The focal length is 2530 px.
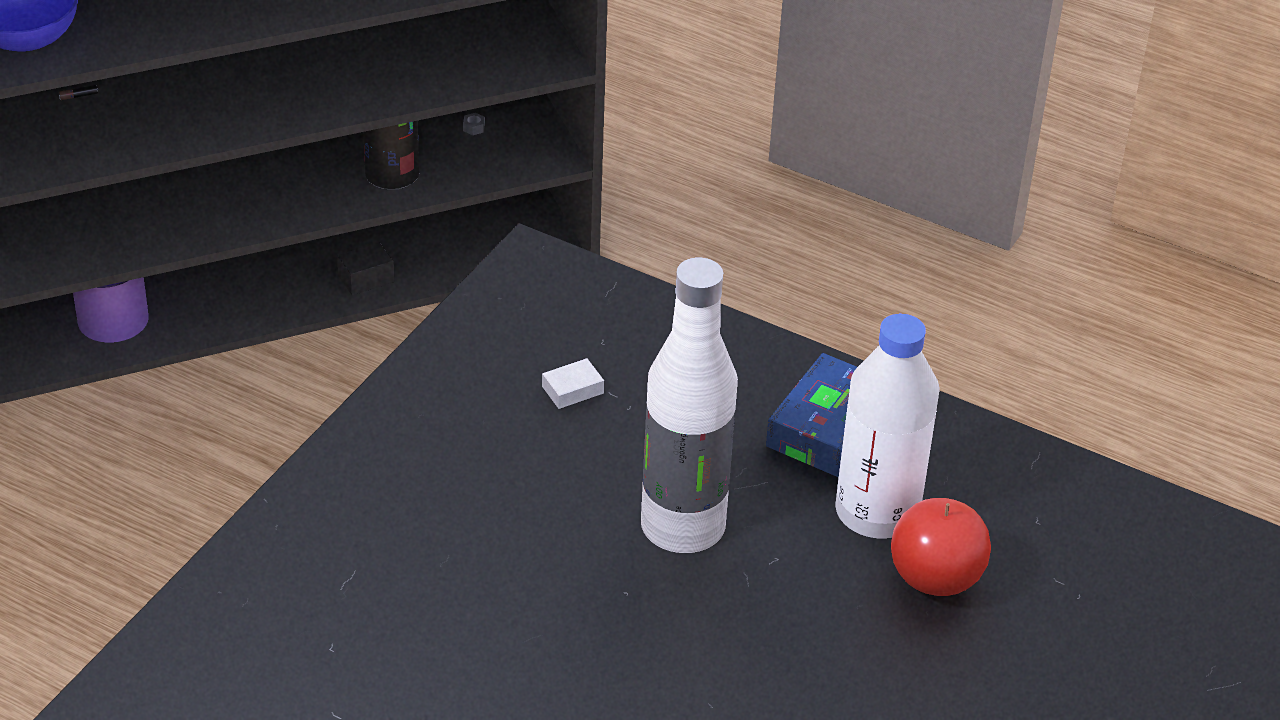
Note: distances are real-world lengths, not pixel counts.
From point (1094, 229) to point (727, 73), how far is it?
57.4 centimetres

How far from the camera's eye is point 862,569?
1.754 meters

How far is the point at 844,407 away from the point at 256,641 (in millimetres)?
455

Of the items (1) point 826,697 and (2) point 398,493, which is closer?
(1) point 826,697

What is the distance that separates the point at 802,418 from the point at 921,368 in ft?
0.494

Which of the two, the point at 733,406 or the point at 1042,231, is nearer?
the point at 733,406

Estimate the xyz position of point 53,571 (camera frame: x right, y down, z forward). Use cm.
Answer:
(-65.2, 23.5, 281.5)

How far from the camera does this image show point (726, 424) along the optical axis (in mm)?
1691

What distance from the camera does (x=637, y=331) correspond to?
1928 millimetres

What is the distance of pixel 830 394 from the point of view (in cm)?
184.2

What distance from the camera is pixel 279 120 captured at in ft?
9.640

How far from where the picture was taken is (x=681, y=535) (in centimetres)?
174.8

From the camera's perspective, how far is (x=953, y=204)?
129.09 inches

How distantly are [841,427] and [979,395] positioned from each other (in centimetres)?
129.0

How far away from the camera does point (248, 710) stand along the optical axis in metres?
1.643

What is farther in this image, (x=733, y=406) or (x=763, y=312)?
(x=763, y=312)

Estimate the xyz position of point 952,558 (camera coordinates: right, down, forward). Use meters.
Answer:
(0.209, 0.133, 1.697)
